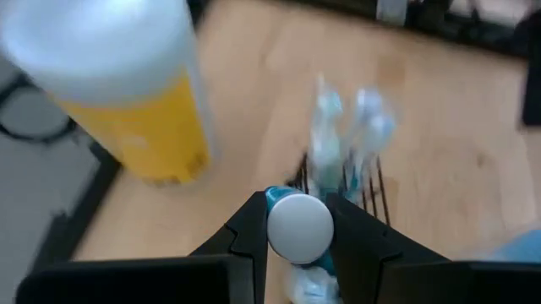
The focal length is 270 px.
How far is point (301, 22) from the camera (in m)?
0.462
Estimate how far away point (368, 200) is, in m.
0.344
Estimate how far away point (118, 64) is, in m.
0.146
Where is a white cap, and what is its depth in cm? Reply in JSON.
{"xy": [299, 222], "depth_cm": 8.6}
